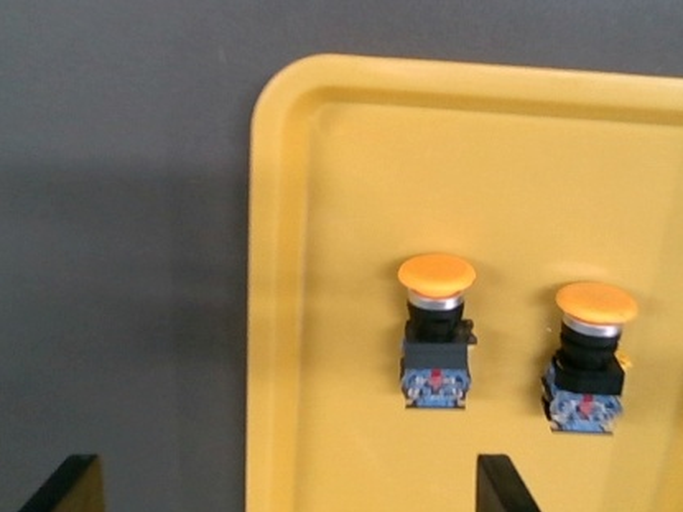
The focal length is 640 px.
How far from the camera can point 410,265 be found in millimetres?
331

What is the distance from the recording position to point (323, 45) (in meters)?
0.320

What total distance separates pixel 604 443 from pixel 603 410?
2.00 inches

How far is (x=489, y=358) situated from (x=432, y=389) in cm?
4.6

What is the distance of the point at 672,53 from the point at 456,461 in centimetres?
25.2

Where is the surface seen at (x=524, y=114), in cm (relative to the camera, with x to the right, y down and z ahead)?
(9.1, -7.0, 31.9)

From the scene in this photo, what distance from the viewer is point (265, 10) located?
318 mm

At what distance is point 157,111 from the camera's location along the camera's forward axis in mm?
338

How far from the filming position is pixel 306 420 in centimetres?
38.5

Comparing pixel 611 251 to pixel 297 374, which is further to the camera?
pixel 297 374

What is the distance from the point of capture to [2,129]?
34.8cm

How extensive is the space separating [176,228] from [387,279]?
0.122 m

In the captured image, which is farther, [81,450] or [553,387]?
[81,450]

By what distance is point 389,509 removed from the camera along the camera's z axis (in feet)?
1.319

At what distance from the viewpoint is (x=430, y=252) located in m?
0.346

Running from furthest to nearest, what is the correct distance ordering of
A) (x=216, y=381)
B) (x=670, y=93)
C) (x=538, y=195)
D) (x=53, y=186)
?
(x=216, y=381)
(x=53, y=186)
(x=538, y=195)
(x=670, y=93)

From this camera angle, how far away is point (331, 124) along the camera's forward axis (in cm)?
32.7

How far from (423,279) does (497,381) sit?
3.67 inches

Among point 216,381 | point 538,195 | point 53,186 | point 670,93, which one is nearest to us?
point 670,93

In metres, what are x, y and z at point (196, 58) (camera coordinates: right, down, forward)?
(-0.075, -0.103, 0.328)

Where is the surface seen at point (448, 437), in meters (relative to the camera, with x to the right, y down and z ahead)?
(0.064, 0.108, 0.382)

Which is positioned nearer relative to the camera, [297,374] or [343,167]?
[343,167]

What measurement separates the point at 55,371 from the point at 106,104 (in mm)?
172
